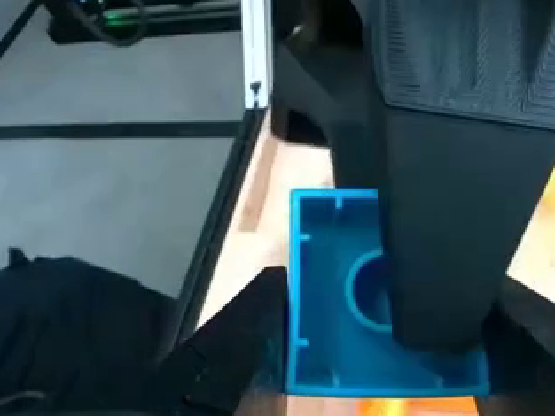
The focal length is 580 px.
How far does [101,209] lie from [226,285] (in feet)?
4.65

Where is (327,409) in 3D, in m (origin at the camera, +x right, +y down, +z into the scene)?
(0.029, 0.116, 0.331)

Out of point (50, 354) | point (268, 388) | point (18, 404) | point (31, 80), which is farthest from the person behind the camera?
point (31, 80)

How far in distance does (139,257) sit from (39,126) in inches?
31.41

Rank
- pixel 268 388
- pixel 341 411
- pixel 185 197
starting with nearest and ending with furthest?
pixel 268 388 → pixel 341 411 → pixel 185 197

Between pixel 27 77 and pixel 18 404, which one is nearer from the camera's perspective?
pixel 18 404

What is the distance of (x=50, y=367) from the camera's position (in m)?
0.64

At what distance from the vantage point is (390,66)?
79 millimetres

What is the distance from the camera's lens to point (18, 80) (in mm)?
2325

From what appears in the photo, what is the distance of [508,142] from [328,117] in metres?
0.06

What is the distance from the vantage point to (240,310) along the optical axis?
0.09 metres

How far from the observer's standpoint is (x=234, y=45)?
6.765 ft

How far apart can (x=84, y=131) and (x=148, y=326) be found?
57.04 inches

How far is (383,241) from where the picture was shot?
0.280 ft

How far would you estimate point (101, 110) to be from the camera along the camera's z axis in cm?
204.5

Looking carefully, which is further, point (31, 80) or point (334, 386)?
point (31, 80)

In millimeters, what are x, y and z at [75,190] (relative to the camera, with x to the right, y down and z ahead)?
(-611, -55, 1826)

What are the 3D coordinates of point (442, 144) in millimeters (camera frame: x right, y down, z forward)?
(23, -9, 80)

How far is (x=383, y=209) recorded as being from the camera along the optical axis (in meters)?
0.08

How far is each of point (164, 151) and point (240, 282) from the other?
1474 mm

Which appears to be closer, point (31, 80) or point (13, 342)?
point (13, 342)

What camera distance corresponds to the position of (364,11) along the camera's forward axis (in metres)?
0.09

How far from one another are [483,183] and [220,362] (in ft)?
0.14
